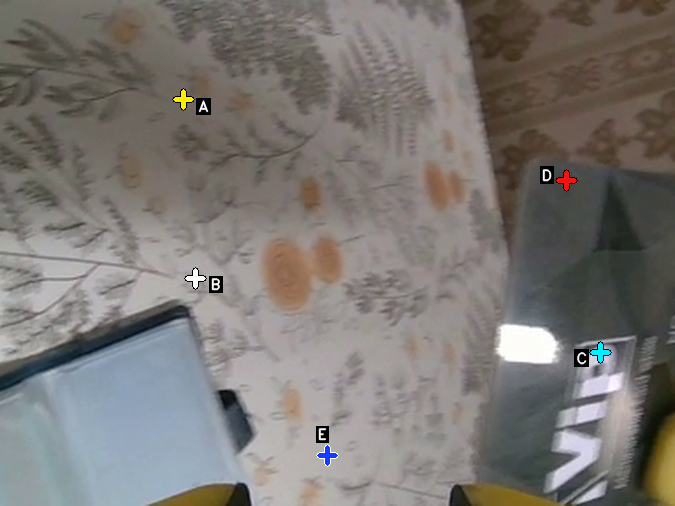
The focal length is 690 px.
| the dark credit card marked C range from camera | 111 millimeters |
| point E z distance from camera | 362 millimeters |
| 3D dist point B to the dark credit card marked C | 221 millimeters |
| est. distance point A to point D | 251 millimeters |
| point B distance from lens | 305 millimeters |
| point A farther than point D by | 220 millimeters |
